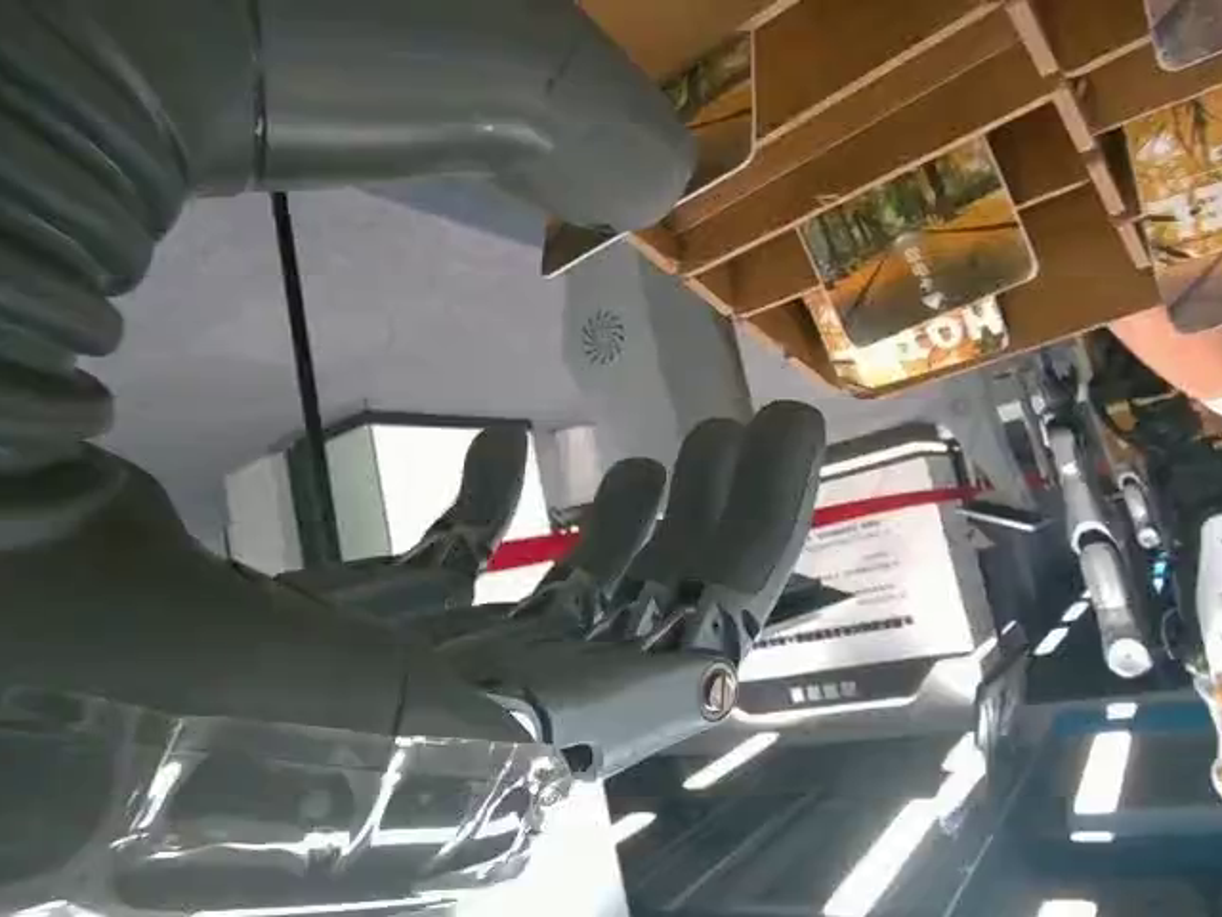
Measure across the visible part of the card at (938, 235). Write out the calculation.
Real size ≈ 5.4 cm
Edge pixels: (822, 286), (1013, 204)
Size in the image = √((1013 - 822)² + (286 - 204)²) = 208 px
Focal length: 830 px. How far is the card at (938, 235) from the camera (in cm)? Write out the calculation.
Distance = focal length × real size / size in the image = 830 × 5.4 / 208 = 21.5 cm
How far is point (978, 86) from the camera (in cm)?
18.6
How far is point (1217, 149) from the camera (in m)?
0.20
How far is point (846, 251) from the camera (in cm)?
23.0
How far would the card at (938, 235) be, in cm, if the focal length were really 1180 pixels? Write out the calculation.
Distance = focal length × real size / size in the image = 1180 × 5.4 / 208 = 30.6 cm
